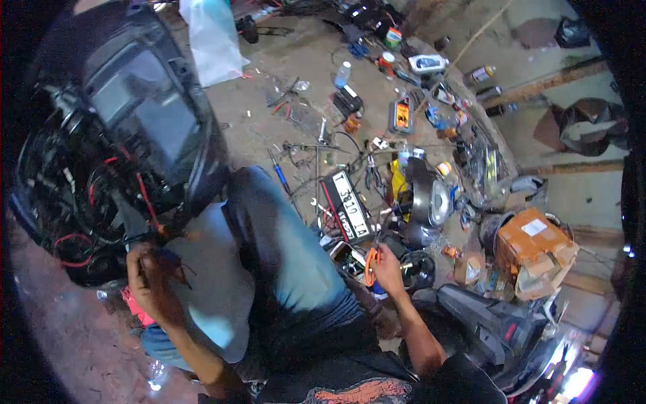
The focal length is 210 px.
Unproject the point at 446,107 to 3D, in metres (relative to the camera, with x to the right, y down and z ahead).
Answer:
(0.698, -0.541, 0.921)

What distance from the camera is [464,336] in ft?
1.410

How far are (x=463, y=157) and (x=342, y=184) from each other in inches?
29.14

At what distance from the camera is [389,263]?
0.477m

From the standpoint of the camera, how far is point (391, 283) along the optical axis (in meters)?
0.434

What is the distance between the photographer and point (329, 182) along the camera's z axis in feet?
2.834

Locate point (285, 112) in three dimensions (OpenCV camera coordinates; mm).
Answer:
(-173, -417, 879)

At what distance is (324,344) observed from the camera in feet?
1.369

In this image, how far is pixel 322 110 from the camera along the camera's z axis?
89.1 cm

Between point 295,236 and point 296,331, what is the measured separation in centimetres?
24.4

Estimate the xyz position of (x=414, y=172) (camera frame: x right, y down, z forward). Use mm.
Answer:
(359, -119, 750)

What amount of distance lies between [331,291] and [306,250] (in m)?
0.115

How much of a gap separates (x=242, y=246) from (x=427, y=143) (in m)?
0.999

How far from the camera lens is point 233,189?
1.210 feet

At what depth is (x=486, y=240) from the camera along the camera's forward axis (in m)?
0.890

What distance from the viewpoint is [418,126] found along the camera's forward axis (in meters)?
0.945

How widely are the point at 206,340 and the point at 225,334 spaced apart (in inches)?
2.51
